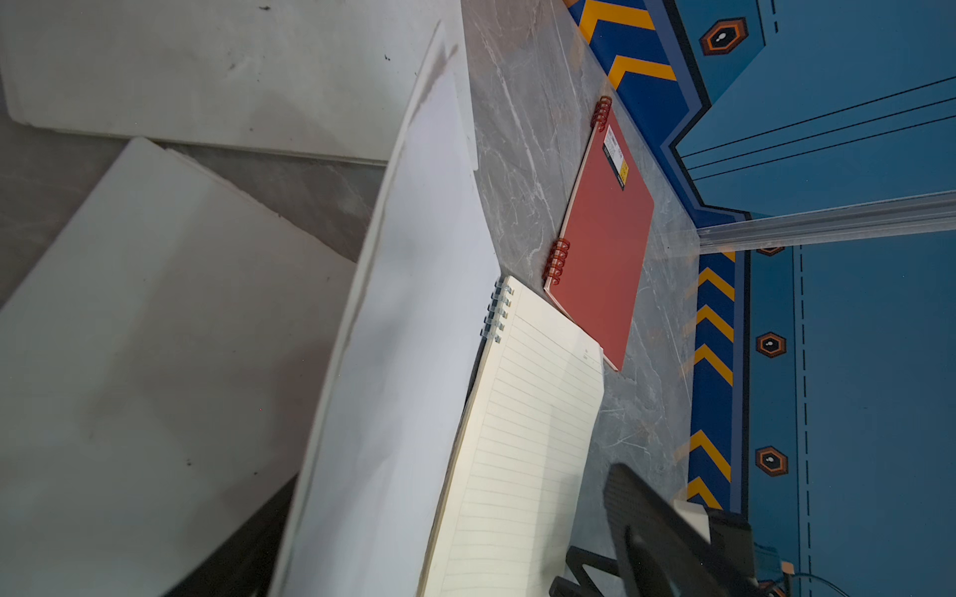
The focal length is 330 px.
Input: Turn the image a quarter turn counterclockwise. Which of the lined page seen at column 506, row 517 or the red notebook seen at column 592, row 270 would then be further right?
Output: the lined page
Input: Going to the red notebook seen at column 592, row 270 and then back again, does the gripper move leftward first, in the camera's view?
Output: no
Input: Rejecting the object shown higher in the frame, which of the lined page seen at column 506, row 517 or the label seen at column 612, row 150 would be chosen?
Output: the lined page
